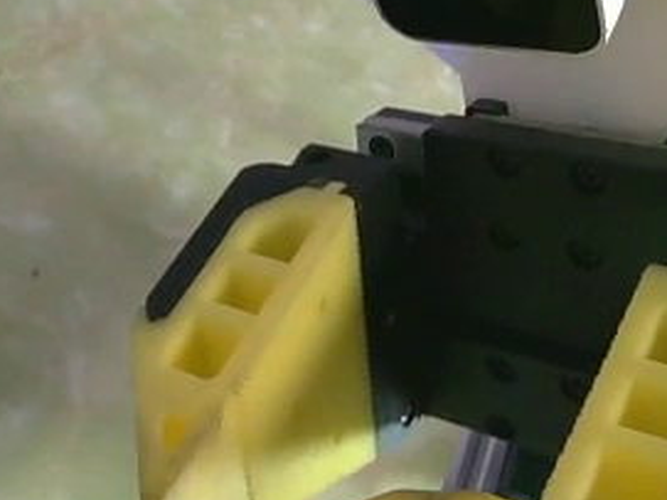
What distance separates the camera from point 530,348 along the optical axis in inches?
7.30

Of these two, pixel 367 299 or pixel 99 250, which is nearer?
pixel 367 299

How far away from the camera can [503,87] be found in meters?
0.182

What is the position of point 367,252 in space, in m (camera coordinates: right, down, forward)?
(0.006, 0.000, 0.173)

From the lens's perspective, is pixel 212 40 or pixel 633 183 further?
pixel 212 40

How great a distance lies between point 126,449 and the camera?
1.243ft

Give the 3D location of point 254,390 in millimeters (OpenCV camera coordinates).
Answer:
(-12, 21, 150)

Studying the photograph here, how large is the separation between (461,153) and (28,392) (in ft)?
0.824

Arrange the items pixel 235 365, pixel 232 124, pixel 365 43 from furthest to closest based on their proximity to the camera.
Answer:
pixel 365 43, pixel 232 124, pixel 235 365

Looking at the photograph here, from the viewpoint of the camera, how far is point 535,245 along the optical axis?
173mm

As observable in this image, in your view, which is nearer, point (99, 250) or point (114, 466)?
point (114, 466)

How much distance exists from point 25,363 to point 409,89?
12.92 inches

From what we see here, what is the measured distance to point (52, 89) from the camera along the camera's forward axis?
1.524 ft

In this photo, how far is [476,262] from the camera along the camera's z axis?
0.602 feet

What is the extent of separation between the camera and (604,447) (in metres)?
0.123

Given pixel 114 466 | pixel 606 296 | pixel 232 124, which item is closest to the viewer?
pixel 606 296

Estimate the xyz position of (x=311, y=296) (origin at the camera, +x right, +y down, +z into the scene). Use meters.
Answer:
(-0.003, 0.007, 0.159)

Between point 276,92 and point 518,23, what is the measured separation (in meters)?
0.406

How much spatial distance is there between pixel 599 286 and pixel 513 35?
48 millimetres

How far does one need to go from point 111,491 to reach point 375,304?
0.726 ft

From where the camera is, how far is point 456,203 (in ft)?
0.587

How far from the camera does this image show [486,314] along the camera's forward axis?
0.189 meters

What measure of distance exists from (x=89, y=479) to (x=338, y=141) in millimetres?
253
